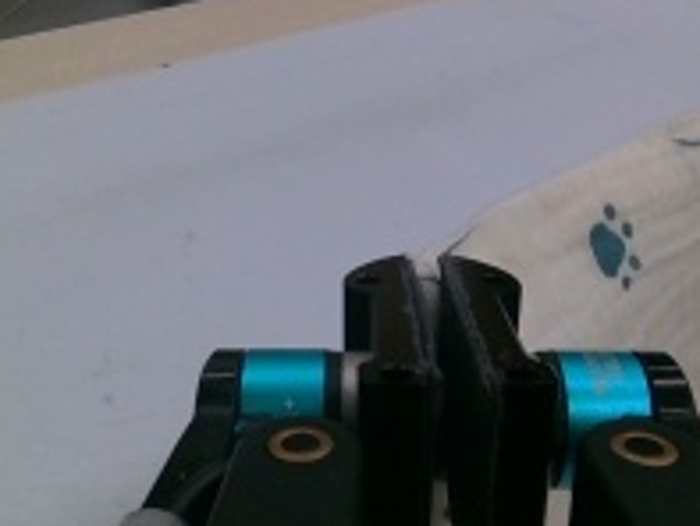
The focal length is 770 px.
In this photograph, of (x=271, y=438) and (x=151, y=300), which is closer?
(x=271, y=438)

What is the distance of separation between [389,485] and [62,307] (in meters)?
0.160

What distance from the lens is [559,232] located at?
0.168m

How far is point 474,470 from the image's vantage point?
3.23 inches

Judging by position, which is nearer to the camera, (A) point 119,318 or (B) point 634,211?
(B) point 634,211

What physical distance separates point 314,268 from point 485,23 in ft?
0.599

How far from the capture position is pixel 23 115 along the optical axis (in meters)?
0.274

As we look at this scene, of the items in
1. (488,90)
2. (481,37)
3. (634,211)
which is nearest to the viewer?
(634,211)

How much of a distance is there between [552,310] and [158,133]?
6.55 inches

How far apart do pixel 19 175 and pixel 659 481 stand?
23.3cm

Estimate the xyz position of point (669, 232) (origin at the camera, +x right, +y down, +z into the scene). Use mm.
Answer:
(75, -7, 182)

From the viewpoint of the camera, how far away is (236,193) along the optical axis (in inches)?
10.11

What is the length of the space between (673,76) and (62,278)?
0.899ft

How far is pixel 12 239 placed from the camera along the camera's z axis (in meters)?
0.231

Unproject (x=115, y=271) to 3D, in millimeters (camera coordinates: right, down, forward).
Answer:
(-69, 3, 227)

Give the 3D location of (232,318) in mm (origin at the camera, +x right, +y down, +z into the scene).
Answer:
(-33, 16, 219)

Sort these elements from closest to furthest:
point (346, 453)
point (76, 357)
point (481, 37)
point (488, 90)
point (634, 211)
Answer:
1. point (346, 453)
2. point (634, 211)
3. point (76, 357)
4. point (488, 90)
5. point (481, 37)

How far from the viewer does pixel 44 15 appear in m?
1.533

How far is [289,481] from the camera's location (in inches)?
2.59

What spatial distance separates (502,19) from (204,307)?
0.730 feet

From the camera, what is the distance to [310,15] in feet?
1.141

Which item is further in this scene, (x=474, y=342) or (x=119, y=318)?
(x=119, y=318)

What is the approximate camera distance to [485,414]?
79 millimetres
